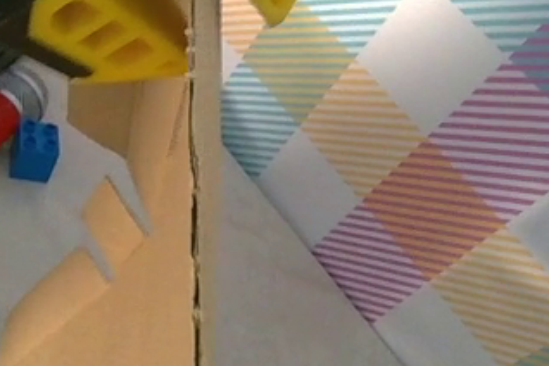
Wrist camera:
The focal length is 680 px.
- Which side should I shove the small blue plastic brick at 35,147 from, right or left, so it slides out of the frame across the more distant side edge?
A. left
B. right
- A.
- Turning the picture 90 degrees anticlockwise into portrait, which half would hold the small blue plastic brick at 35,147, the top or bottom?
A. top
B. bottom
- B.
